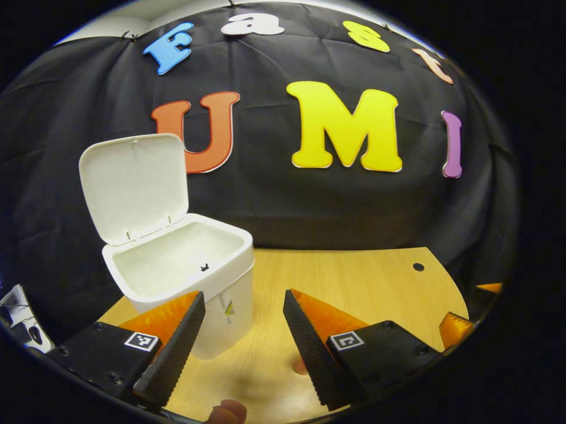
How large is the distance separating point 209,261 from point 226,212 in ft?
0.876

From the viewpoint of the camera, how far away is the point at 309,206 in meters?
0.572

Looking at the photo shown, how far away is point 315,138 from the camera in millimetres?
489

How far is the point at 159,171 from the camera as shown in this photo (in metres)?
0.272

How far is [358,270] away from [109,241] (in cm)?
65.2

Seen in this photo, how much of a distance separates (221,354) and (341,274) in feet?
1.389

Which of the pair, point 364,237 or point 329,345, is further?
point 364,237

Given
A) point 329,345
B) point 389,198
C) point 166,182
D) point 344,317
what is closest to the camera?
point 329,345

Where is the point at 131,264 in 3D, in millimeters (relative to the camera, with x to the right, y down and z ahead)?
(-243, 98, 223)

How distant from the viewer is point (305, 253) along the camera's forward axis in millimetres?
655

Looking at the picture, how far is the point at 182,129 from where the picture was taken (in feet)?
1.595

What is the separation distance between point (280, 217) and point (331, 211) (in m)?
0.163

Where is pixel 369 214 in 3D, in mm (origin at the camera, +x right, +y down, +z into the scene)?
(289, 8, 583)

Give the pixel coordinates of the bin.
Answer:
[230, 302]

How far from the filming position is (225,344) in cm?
27.1

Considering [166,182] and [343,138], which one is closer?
[166,182]

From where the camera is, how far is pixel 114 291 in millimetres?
527

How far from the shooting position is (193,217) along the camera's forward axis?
0.329m
